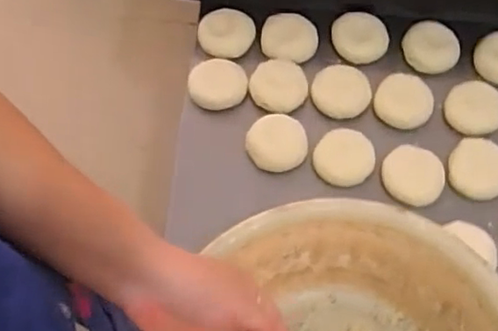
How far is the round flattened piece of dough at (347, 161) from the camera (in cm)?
68.6
